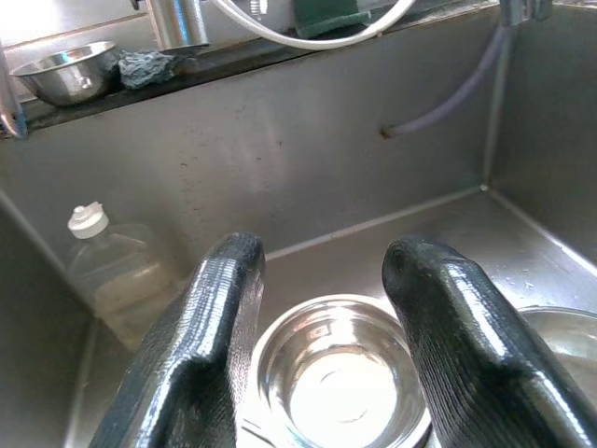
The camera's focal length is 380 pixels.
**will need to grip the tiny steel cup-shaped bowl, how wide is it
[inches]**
2.8

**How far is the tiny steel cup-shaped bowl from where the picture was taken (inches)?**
11.6

